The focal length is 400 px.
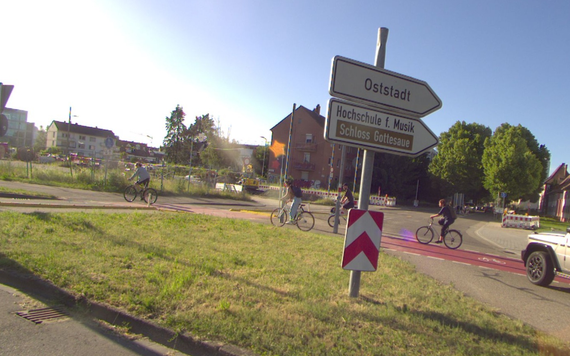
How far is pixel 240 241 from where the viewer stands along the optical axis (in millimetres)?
9327

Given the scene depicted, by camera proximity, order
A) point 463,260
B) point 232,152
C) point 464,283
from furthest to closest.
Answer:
point 232,152
point 463,260
point 464,283

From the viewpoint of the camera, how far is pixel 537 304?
6.74m

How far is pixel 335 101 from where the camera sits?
4791 mm

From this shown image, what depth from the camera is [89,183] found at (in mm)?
23307

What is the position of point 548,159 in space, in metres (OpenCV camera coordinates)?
(49.25, -3.51, 71.27)

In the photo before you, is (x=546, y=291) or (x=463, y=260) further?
(x=463, y=260)

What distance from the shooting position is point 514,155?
152 feet

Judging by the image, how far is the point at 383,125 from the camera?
16.6 ft

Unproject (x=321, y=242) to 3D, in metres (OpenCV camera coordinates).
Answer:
(0.97, 1.62, 10.38)

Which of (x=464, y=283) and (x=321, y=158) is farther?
(x=321, y=158)

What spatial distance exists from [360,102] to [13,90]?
1043 cm

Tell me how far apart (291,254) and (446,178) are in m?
69.7

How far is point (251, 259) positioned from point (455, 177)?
6995 cm

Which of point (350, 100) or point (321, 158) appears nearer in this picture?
point (350, 100)

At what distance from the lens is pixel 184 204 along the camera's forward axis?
70.4 feet

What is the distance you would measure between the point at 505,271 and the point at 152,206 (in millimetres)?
14703

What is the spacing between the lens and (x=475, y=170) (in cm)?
7081

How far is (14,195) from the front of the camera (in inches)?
634

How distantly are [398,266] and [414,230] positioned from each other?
1306 centimetres

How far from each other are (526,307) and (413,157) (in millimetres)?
3501

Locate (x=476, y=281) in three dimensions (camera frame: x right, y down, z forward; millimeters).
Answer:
(4128, 2137, 8268)

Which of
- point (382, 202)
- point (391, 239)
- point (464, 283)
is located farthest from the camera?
point (382, 202)
